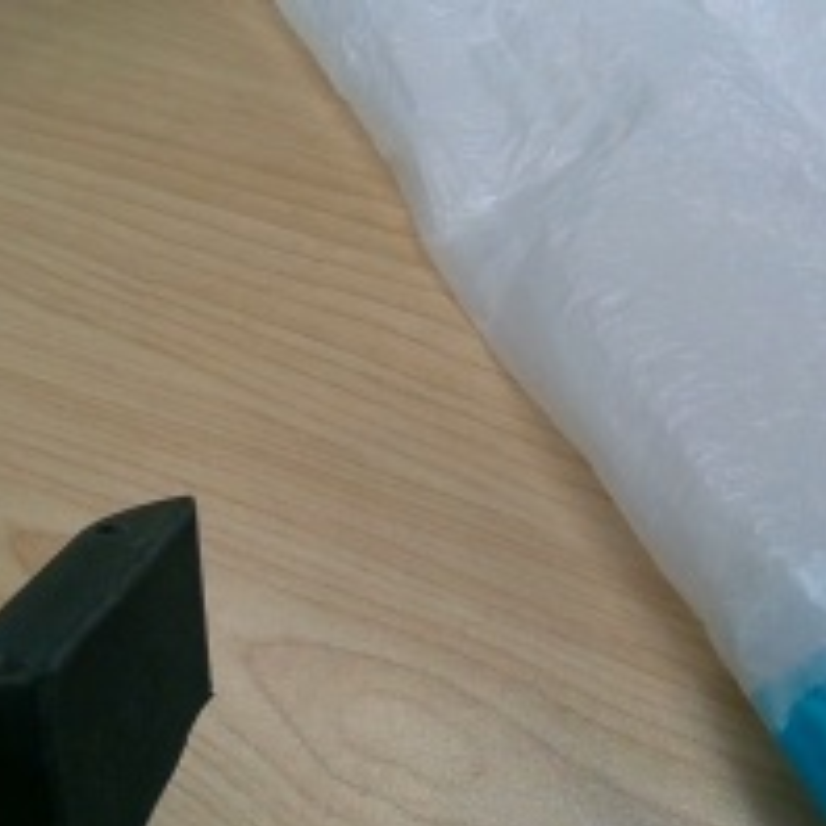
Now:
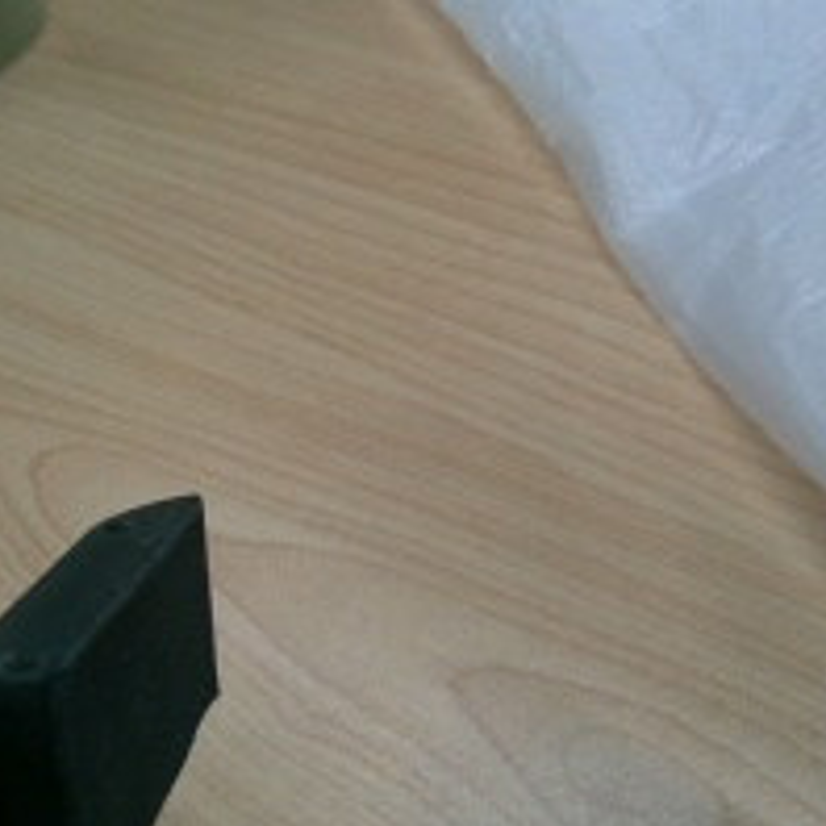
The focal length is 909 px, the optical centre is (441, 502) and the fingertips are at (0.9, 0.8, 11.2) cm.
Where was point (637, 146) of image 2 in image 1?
[456, 158]
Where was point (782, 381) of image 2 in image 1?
[558, 370]
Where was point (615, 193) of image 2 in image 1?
[434, 203]
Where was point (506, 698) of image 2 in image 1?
[292, 667]
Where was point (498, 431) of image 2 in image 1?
[310, 427]
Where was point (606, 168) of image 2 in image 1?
[427, 179]
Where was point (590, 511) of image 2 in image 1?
[385, 495]
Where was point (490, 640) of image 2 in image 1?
[282, 615]
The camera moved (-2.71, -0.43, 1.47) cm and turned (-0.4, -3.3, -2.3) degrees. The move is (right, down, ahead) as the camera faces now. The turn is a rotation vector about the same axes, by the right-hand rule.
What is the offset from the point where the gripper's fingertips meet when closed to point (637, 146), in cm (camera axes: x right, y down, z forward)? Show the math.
In image 1: (456, 158)
Lens distortion: small
With the camera's turn undone = (456, 158) rotated by (0.4, 3.3, 2.3) degrees = (523, 152)
Parallax in x = 523 − 637 = -114 px
Pixels from centre = 523 − 441 = 82 px
Depth = (focal length × move right − pixels from centre × move ahead) / parallax = (909 × (-2.71) − 82 × 1.47) / (-114) = (-2463.39 − 120.54) / (-114) = -2583.93 / (-114) = 22.7 cm
Right of the camera = (x − centre x) × depth / focal length = (637 − 441) × 22.7 / 909 = 4.9 cm
Down from the camera = (y − centre y) × depth / focal length = (146 − 502) × 22.7 / 909 = -8.9 cm
Offset = (right, down, depth) − fingertips = (4.9, -8.9, 22.7) − (0.9, 0.8, 11.2) = (4.0, -9.7, 11.5) cm
Between the fingers? no
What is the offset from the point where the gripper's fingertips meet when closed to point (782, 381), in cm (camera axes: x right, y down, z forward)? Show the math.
In image 1: (558, 370)
Lens distortion: small
With the camera's turn undone = (558, 370) rotated by (0.4, 3.3, 2.3) degrees = (617, 368)
Parallax in x = 617 − 782 = -165 px
Pixels from centre = 617 − 441 = 176 px
Depth = (focal length × move right − pixels from centre × move ahead) / parallax = (909 × (-2.71) − 176 × 1.47) / (-165) = (-2463.39 − 258.72) / (-165) = -2722.11 / (-165) = 16.5 cm
Right of the camera = (x − centre x) × depth / focal length = (782 − 441) × 16.5 / 909 = 6.2 cm
Down from the camera = (y − centre y) × depth / focal length = (381 − 502) × 16.5 / 909 = -2.2 cm
Offset = (right, down, depth) − fingertips = (6.2, -2.2, 16.5) − (0.9, 0.8, 11.2) = (5.3, -3.0, 5.3) cm
Between the fingers? no
